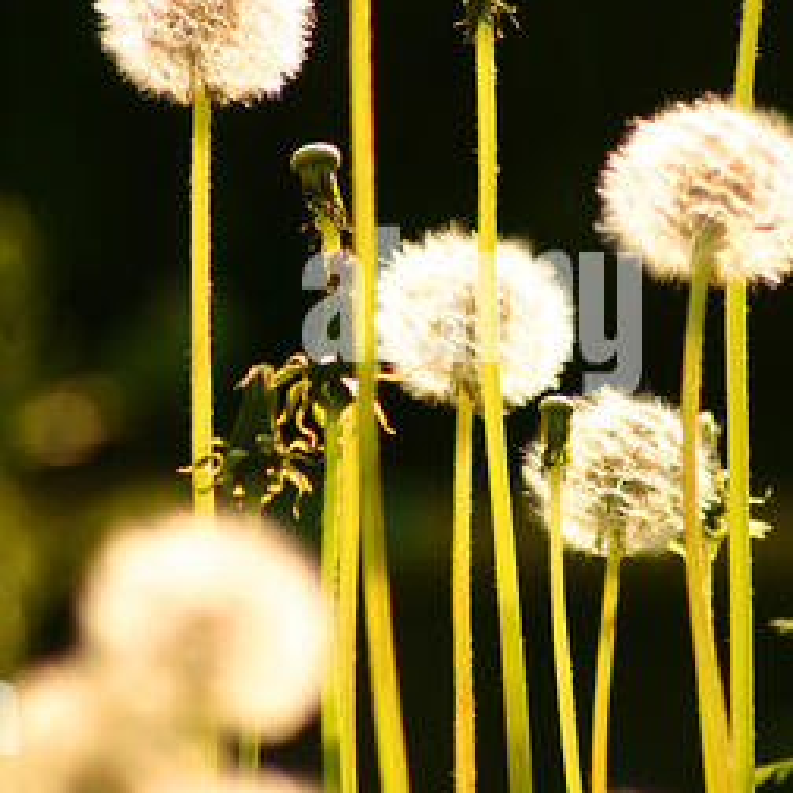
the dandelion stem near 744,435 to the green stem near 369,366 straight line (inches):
4
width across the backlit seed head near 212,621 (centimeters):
4
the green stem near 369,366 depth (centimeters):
62
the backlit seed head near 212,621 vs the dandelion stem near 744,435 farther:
dandelion stem
